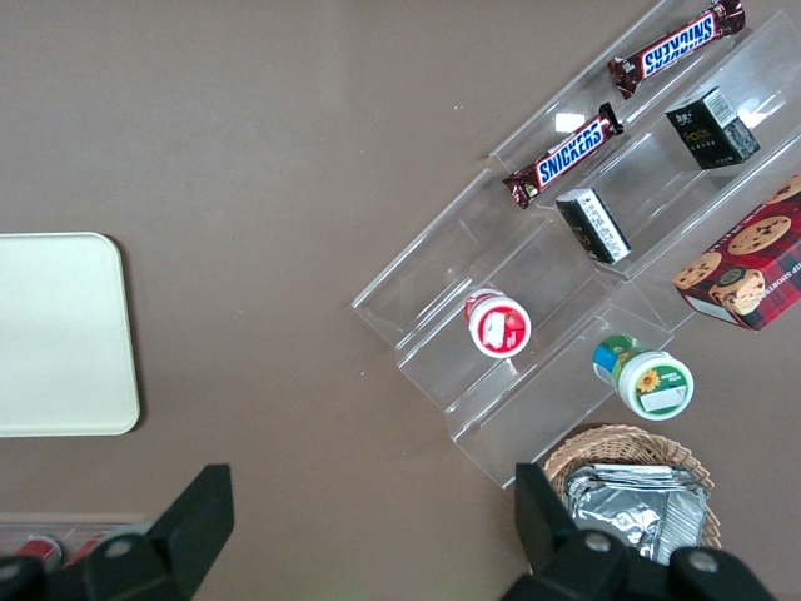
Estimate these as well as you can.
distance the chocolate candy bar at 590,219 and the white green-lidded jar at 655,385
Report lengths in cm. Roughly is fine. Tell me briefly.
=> The distance is about 14cm.
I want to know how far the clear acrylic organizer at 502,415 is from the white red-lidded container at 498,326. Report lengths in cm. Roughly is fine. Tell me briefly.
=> roughly 16cm
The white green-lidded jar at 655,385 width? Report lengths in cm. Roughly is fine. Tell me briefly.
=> Best guess: 5cm.
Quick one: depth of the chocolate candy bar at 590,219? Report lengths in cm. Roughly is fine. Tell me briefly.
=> Estimated at 42cm.
